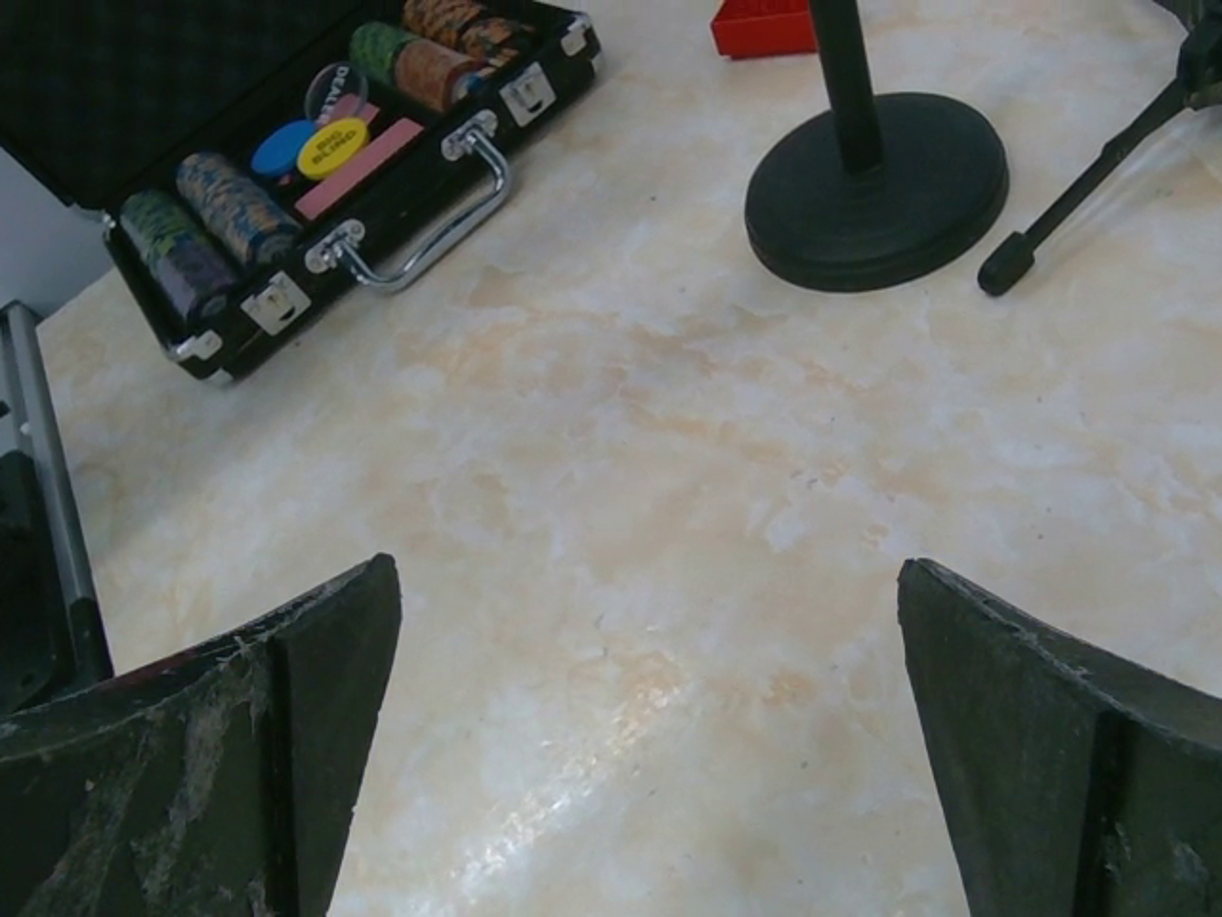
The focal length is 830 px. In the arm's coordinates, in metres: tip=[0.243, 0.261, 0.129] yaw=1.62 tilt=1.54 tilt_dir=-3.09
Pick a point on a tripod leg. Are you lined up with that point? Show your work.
Tripod leg: pixel (1011, 262)
Where the gripper would land, going straight down: (791, 778)
Gap right in the image: about 0.102 m
Gap up in the image: about 0.165 m
Image right, in the arm's axes = (cos(yaw), sin(yaw)) = (cos(1.62), sin(1.62)) = (-0.049, 0.999)
Image up, in the arm's axes = (-sin(yaw), cos(yaw)) = (-0.999, -0.049)
Move = gap right * image right + gap up * image up = 0.102 * (-0.049, 0.999) + 0.165 * (-0.999, -0.049) = (-0.170, 0.094) m
Goal = tip + move = (0.243, 0.261) + (-0.170, 0.094) = (0.073, 0.355) m
Distance to move = sqrt((-0.170)^2 + 0.094^2) = 0.194 m
Lined up (within 0.02 m)? 0.194 >= 0.02, so no
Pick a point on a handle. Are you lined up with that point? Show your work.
Handle: pixel (470, 142)
Where the gripper would land, going straight down: (791, 778)
Gap right in the image: about -0.133 m
Gap up in the image: about 0.339 m
Image right, in the arm's axes = (cos(yaw), sin(yaw)) = (cos(1.62), sin(1.62)) = (-0.049, 0.999)
Image up, in the arm's axes = (-sin(yaw), cos(yaw)) = (-0.999, -0.049)
Move = gap right * image right + gap up * image up = -0.133 * (-0.049, 0.999) + 0.339 * (-0.999, -0.049) = (-0.332, -0.149) m
Goal = tip + move = (0.243, 0.261) + (-0.332, -0.149) = (-0.089, 0.112) m
Distance to move = sqrt((-0.332)^2 + (-0.149)^2) = 0.364 m
Lined up (within 0.02 m)? 0.364 >= 0.02, so no
